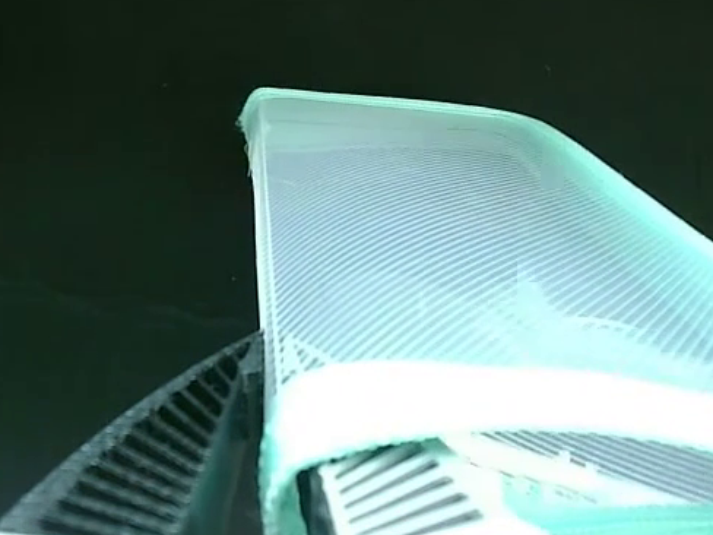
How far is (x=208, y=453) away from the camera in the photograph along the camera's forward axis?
0.333 feet

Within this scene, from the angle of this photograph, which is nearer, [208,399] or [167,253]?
[208,399]

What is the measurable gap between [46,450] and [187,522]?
194 millimetres

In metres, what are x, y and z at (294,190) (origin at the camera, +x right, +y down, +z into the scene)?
(-0.023, -0.028, 0.242)

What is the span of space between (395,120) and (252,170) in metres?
0.062

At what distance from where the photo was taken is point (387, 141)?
0.868ft

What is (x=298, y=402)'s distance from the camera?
105 millimetres

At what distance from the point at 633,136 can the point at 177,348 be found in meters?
0.214

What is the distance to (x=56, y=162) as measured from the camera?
0.832ft

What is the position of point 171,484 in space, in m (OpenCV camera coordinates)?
(-0.026, 0.031, 0.094)

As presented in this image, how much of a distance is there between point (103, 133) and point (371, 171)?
0.107 m

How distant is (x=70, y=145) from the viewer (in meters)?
0.254

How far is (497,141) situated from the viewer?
0.911 ft

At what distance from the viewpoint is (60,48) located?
253 millimetres

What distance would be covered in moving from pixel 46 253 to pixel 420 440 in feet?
0.665

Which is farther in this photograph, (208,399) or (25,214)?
(25,214)

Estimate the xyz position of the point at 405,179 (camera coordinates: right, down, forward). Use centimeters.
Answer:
(1.9, -3.4, 25.5)

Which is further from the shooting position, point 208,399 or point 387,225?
point 387,225

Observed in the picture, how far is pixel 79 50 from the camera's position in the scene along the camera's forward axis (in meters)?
0.254

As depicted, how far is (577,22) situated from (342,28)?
0.102m

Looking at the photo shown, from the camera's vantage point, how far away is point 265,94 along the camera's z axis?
0.267 meters
